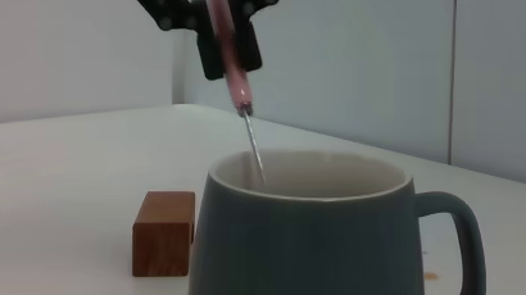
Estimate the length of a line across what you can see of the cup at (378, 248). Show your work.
Physical size ≈ 12.2 cm
Opposite edges: (193, 248), (483, 248)
Apparent size = 483 - 193 = 290 px
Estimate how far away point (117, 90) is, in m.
0.933
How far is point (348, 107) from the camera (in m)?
0.808
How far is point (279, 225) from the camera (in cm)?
26.0
